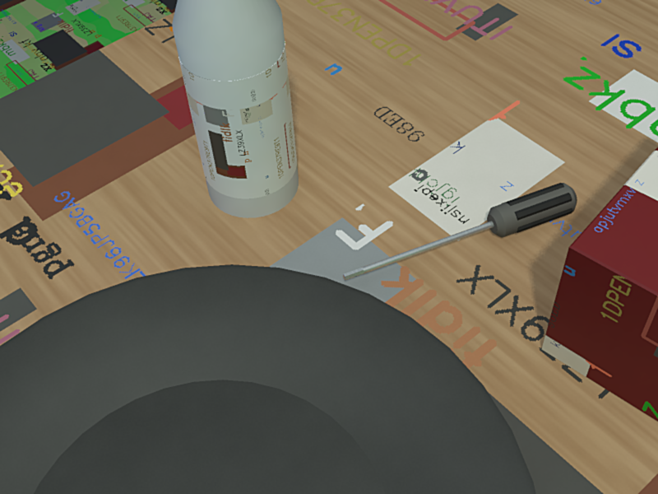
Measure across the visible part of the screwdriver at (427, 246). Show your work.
Physical size ≈ 12.7 cm
Edges: (343, 276), (576, 194)
Size in the image = sqrt((576 - 343)^2 + (276 - 194)^2) = 247 px
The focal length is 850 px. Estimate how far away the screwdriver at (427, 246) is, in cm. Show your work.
Depth = focal length * physical size / size in the image = 850 * 12.7 / 247 = 43.7 cm
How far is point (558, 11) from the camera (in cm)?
56.0
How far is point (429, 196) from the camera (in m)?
0.46
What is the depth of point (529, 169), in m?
0.47
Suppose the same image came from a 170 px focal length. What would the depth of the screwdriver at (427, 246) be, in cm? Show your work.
Depth = focal length * physical size / size in the image = 170 * 12.7 / 247 = 8.7 cm
